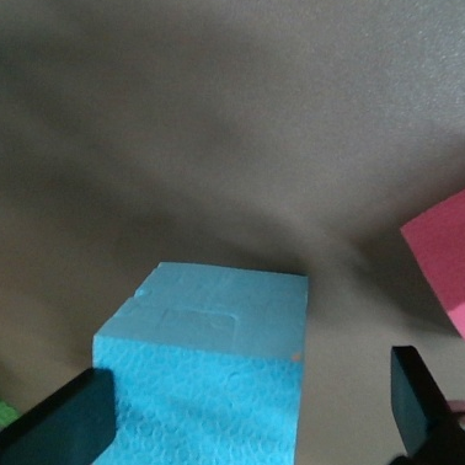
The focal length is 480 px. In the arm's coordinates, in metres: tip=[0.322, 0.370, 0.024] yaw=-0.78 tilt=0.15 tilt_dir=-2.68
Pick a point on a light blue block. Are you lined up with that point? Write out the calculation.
Light blue block: pixel (208, 374)
Spot straight below the gripper: (251, 353)
Offset right in the image ≈ -0.009 m
Offset up in the image ≈ 0.012 m, ignoring height (the point only appears below the landing spot because of the viewpoint)
Image right, in the arm's axes = (cos(yaw), sin(yaw)) = (cos(-0.78), sin(-0.78)) = (0.711, -0.703)
Image up, in the arm's axes = (-sin(yaw), cos(yaw)) = (0.703, 0.711)
Move = offset right * image right + offset up * image up = -0.009 * (0.711, -0.703) + 0.012 * (0.703, 0.711) = (0.002, 0.015) m
Goal = tip + move = (0.322, 0.370) + (0.002, 0.015) = (0.324, 0.385) m
Length of the move = sqrt(0.002^2 + 0.015^2) = 0.015 m
Lined up (within 0.02 m)? 0.015 < 0.02, so yes
